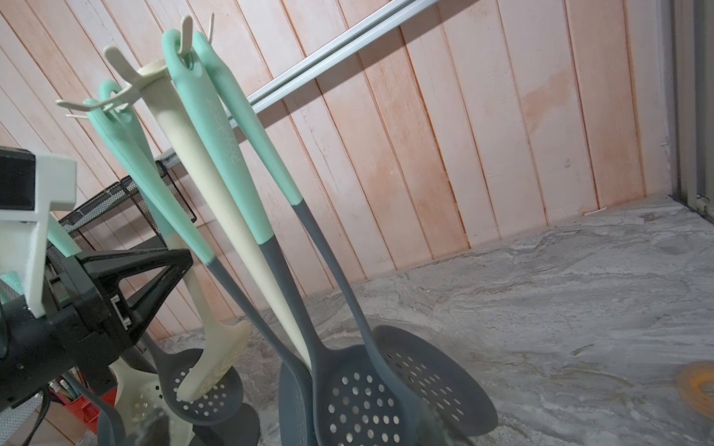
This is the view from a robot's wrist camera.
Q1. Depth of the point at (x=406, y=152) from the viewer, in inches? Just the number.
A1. 22.9

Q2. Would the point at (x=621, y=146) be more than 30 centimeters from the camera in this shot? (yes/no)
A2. Yes

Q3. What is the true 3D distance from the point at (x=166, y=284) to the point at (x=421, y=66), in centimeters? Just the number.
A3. 46.4

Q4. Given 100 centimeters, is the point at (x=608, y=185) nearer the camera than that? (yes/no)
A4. Yes

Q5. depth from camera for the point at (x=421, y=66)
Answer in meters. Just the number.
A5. 0.528

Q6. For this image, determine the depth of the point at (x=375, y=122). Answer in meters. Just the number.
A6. 0.567

